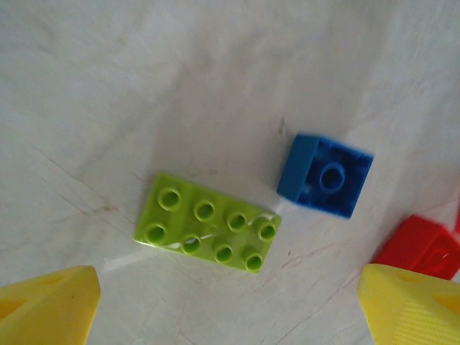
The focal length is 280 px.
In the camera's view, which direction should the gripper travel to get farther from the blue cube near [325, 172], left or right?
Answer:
left
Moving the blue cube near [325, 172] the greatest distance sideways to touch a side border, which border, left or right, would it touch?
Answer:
left
